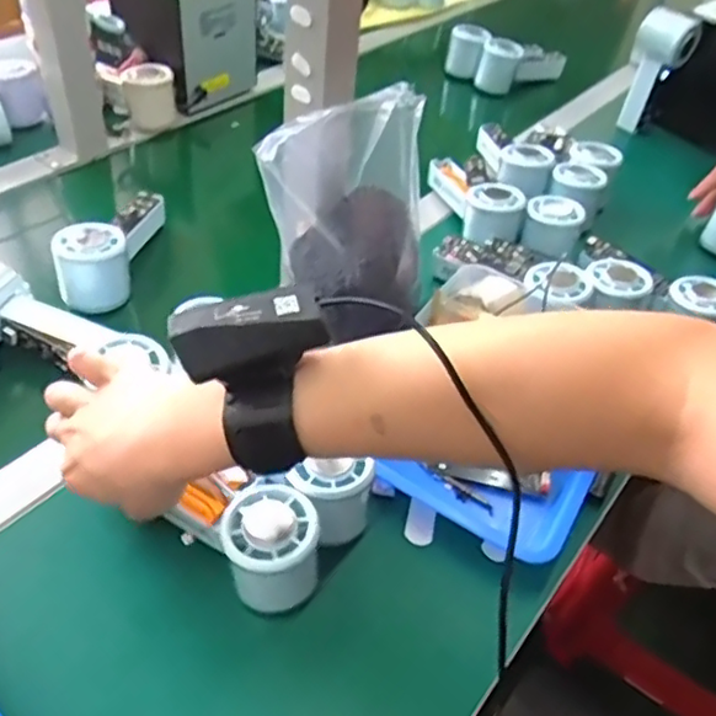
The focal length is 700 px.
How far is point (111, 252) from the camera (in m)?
0.608
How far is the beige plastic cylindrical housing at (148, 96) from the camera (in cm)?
82.4
